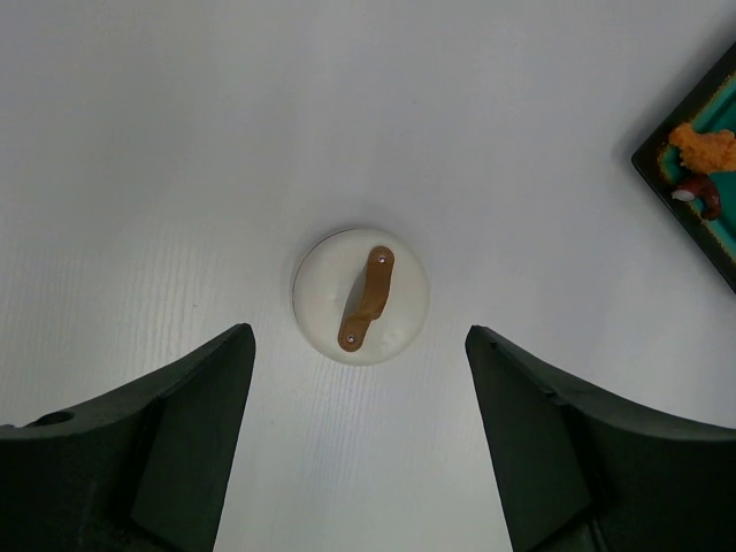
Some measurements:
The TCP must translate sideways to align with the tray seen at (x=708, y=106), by 304mm to the right.
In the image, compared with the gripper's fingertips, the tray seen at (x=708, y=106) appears higher.
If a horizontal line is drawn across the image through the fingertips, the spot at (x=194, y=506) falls below it.
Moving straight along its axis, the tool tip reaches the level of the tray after 296mm.
